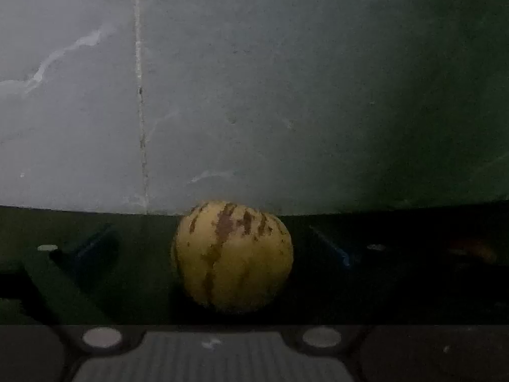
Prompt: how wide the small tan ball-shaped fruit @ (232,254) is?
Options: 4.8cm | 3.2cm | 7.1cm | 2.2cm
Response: 4.8cm

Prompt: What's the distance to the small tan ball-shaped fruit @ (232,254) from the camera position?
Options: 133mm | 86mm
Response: 133mm

